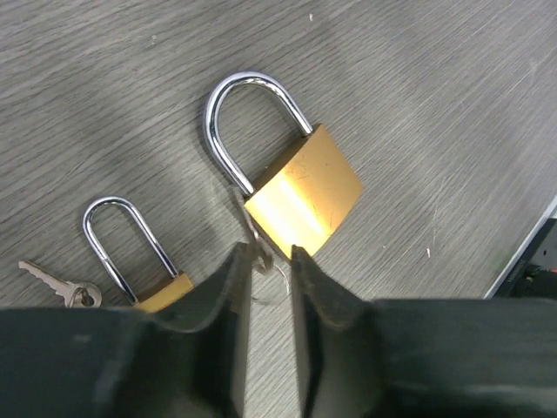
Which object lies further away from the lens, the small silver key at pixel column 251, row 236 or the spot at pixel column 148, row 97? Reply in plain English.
Of the small silver key at pixel column 251, row 236 and the spot at pixel column 148, row 97, the more remote from the camera is the small silver key at pixel column 251, row 236.
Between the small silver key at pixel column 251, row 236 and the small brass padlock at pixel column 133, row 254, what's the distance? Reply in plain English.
The vector from the small silver key at pixel column 251, row 236 to the small brass padlock at pixel column 133, row 254 has a length of 6.0 centimetres.
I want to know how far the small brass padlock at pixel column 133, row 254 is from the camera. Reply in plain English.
The small brass padlock at pixel column 133, row 254 appears at a camera distance of 15.6 centimetres.
